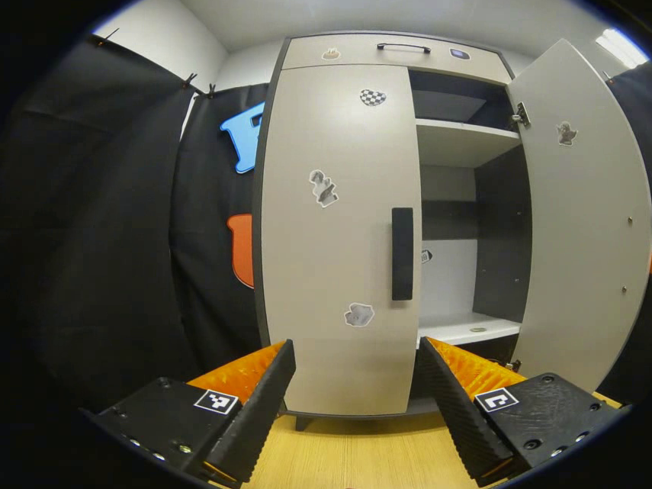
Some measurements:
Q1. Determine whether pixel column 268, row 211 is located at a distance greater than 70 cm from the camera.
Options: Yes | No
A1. No

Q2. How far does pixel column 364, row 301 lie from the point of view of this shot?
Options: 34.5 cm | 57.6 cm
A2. 34.5 cm

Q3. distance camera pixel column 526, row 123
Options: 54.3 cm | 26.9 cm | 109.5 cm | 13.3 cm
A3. 26.9 cm

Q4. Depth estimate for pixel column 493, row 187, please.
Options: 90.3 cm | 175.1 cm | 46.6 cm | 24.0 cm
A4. 46.6 cm

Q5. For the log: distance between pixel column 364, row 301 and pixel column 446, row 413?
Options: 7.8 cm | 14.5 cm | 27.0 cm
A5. 27.0 cm

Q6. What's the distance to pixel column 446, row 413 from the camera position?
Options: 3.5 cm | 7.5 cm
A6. 7.5 cm

